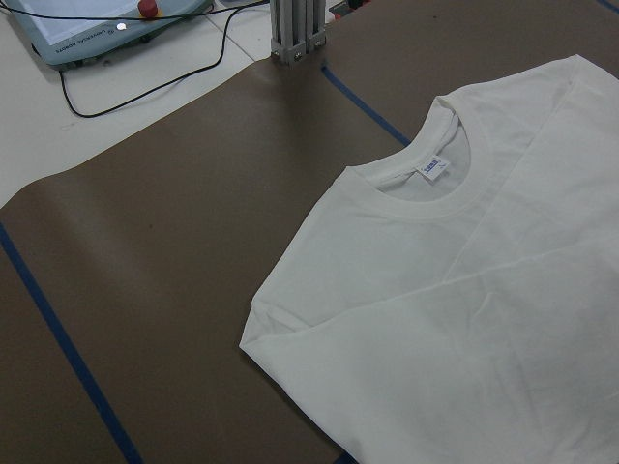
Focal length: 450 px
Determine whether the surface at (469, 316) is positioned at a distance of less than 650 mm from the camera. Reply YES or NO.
YES.

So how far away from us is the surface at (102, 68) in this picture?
The range from the camera to the surface at (102, 68) is 706 mm.

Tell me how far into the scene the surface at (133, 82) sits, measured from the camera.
The distance between the lens and the surface at (133, 82) is 693 mm.

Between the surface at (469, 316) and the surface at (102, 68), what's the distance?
Taking depth into account, the surface at (469, 316) and the surface at (102, 68) are 651 mm apart.

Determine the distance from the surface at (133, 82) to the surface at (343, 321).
The actual distance between the surface at (133, 82) and the surface at (343, 321) is close to 520 mm.

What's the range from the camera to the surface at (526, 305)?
Seen from the camera, the surface at (526, 305) lies at a depth of 415 mm.

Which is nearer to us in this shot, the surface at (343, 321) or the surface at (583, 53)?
Depth-wise, of the surface at (343, 321) and the surface at (583, 53), the nearer is the surface at (343, 321).

